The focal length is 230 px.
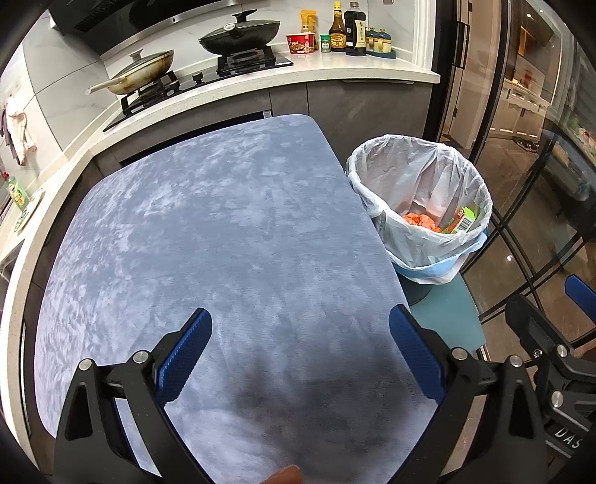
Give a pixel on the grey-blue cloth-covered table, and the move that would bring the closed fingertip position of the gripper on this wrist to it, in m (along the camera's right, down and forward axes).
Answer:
[223, 231], offset (-0.097, -0.048, 0.154)

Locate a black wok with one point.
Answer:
(238, 35)

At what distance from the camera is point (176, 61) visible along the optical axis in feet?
2.538

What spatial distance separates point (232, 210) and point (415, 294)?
0.394 meters

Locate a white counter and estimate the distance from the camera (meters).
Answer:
(335, 67), 0.556 meters

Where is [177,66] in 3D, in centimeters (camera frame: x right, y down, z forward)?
(-62.5, -90.6, 79.5)

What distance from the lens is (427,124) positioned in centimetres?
77.7

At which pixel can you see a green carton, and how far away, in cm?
(464,220), 30.6 cm

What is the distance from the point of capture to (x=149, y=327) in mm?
214

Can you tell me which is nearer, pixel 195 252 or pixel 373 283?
pixel 373 283

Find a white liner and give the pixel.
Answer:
(421, 194)

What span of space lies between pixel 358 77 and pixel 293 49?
437mm

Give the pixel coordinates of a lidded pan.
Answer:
(148, 70)

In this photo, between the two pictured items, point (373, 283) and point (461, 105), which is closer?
point (373, 283)

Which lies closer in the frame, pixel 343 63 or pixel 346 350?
pixel 346 350

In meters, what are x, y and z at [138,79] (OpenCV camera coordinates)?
(-0.591, -0.600, 0.524)

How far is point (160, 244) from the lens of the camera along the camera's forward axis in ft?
0.939

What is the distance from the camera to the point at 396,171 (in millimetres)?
431

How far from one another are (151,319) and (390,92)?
906 millimetres

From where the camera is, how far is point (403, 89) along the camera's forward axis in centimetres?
63.7

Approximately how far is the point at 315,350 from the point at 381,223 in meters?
0.170

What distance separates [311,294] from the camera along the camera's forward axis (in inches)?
8.80

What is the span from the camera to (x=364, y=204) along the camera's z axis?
0.294m
